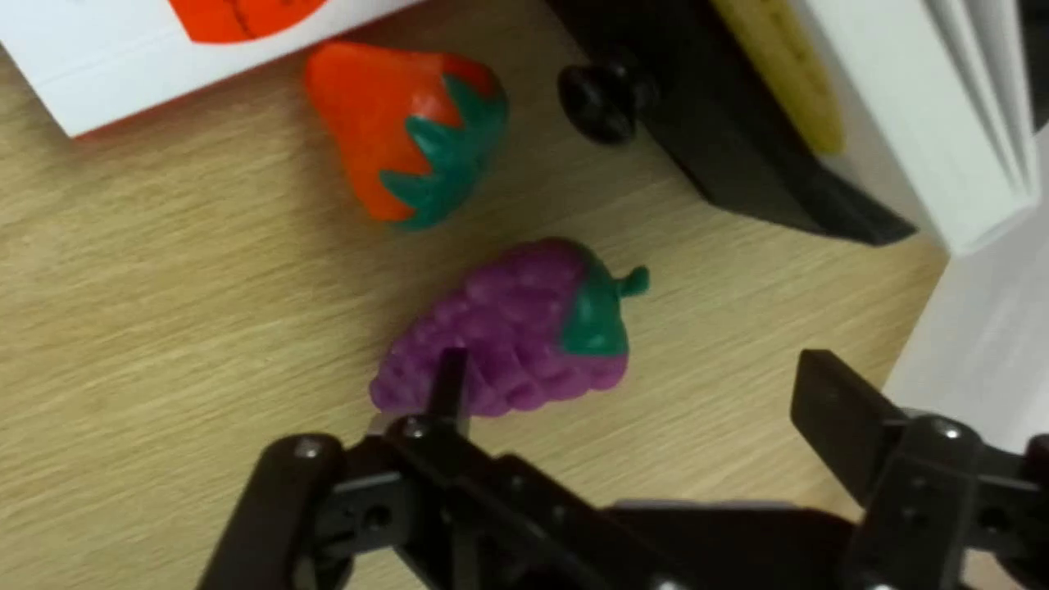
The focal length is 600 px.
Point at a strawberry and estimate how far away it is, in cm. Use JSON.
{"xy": [369, 123], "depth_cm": 13.3}
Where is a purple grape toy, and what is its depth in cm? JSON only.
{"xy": [508, 327], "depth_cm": 16.2}
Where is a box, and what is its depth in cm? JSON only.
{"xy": [712, 140], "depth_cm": 14.2}
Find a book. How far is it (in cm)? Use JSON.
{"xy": [910, 107], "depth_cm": 7.7}
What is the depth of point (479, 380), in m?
0.161
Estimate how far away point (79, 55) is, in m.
0.133
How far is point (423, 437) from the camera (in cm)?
11.2
